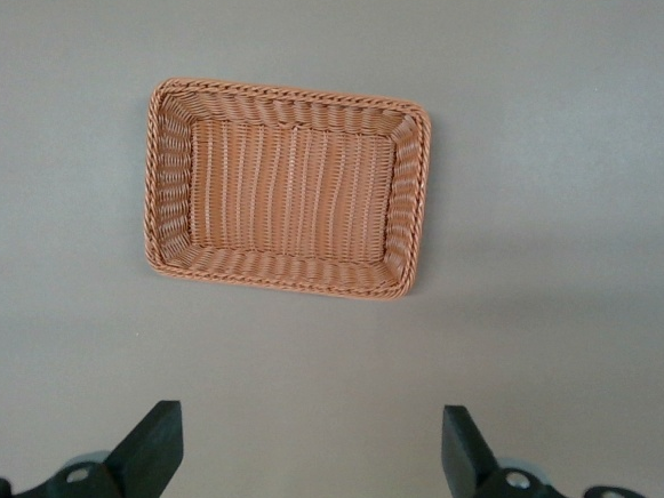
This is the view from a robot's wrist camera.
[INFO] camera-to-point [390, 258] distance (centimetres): 59.4
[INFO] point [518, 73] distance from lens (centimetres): 58.1
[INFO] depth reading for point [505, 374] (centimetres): 62.7
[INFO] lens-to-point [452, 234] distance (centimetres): 60.8
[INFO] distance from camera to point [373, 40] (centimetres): 58.4
